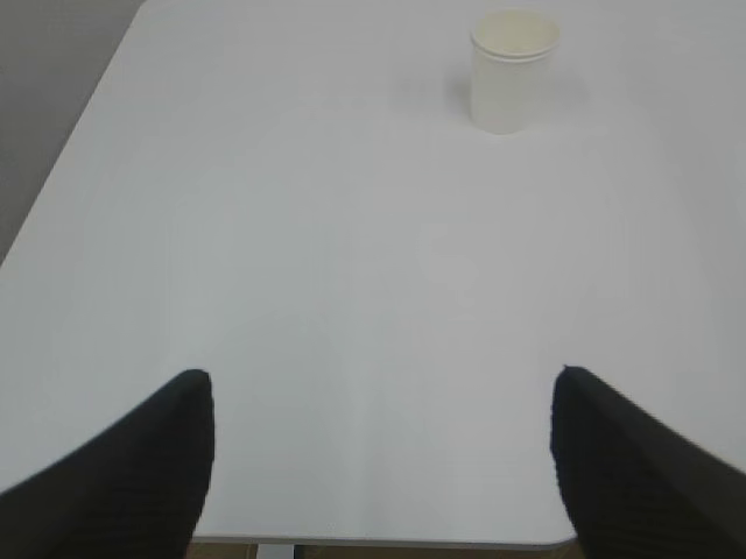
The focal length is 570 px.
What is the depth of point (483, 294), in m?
0.425
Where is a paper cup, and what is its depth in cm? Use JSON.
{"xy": [514, 41], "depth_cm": 50.6}
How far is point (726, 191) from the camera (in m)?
0.481
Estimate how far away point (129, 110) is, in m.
0.569
